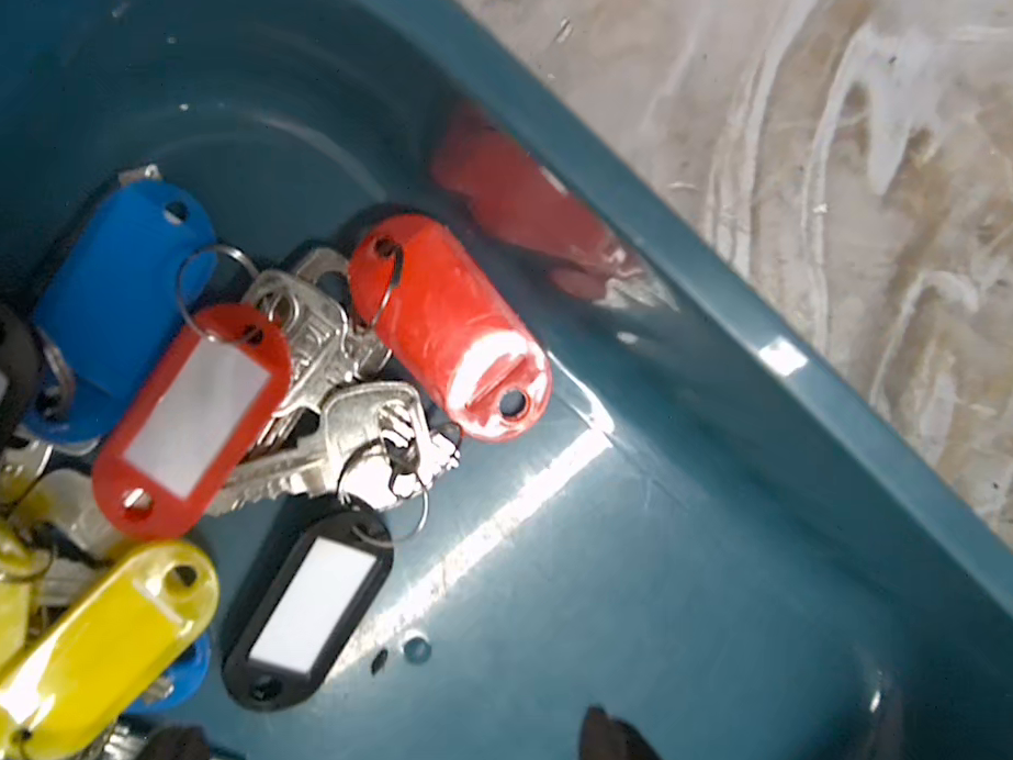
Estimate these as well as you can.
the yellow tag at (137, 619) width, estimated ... 2.1 cm
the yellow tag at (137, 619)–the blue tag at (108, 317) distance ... 5.4 cm
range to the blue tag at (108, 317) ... 12.9 cm
